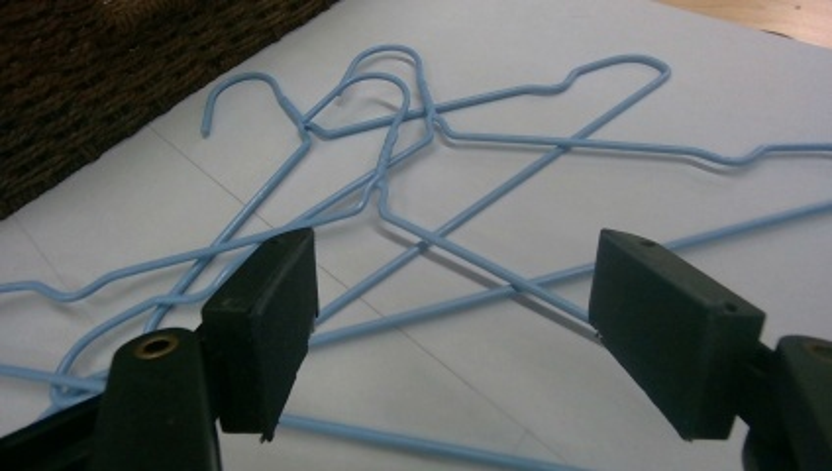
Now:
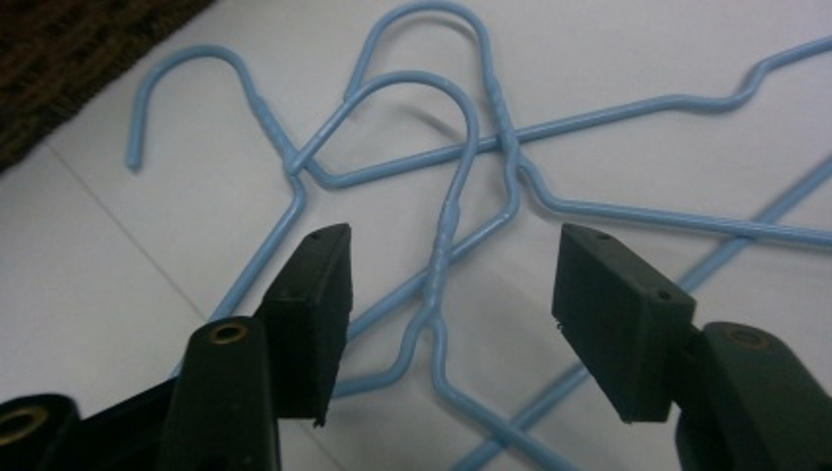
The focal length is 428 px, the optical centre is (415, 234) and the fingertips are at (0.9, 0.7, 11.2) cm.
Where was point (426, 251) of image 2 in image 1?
[375, 162]
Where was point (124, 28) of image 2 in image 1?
[205, 61]
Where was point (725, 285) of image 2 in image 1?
[550, 171]
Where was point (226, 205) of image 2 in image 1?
[261, 150]
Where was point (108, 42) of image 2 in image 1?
[195, 68]
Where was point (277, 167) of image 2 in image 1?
[294, 131]
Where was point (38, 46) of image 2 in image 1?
[159, 66]
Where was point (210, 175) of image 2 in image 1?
[252, 136]
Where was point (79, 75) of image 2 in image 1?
[176, 85]
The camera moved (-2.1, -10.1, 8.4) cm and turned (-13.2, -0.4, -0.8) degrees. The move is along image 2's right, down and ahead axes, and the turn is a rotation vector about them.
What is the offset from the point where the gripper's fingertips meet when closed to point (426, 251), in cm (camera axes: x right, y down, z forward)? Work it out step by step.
In image 1: (375, 162)
Lens distortion: small
Corrected for the turn = (375, 162) rotated by (13.2, 0.4, 0.8) degrees = (377, 54)
Disparity in y = 54 - 251 = -197 px
Pixels from centre = 54 - 234 = -180 px
Depth = (focal length * move down - pixels from centre * move ahead) / disparity = (428 * (-10.1) - (-180) * 8.4) / (-197) = (-4322.8 - (-1512)) / (-197) = -2810.8 / (-197) = 14.3 cm
Right of the camera = (x - centre x) * depth / focal length = (426 - 415) * 14.3 / 428 = 0.4 cm
Down from the camera = (y - centre y) * depth / focal length = (251 - 234) * 14.3 / 428 = 0.6 cm
Offset = (right, down, depth) - fingertips = (0.4, 0.6, 14.3) - (0.9, 0.7, 11.2) = (-0.5, -0.1, 3.1) cm
If I closed now, would that point be between the fingertips? no
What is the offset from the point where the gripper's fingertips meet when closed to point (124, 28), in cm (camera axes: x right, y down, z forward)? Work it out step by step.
In image 1: (205, 61)
Lens distortion: small
Corrected for the turn = (205, 61) rotated by (13.2, 0.4, 0.8) degrees = (184, -71)
Disparity in y = -71 - 28 = -99 px
Pixels from centre = -71 - 234 = -305 px
Depth = (focal length * move down - pixels from centre * move ahead) / disparity = (428 * (-10.1) - (-305) * 8.4) / (-99) = (-4322.8 - (-2562)) / (-99) = -1760.8 / (-99) = 17.8 cm
Right of the camera: about -12.2 cm
Down from the camera: about -8.7 cm
Offset = (right, down, depth) - fingertips = (-12.2, -8.7, 17.8) - (0.9, 0.7, 11.2) = (-13.1, -9.4, 6.6) cm
If I closed now, would that point be between the fingertips? no
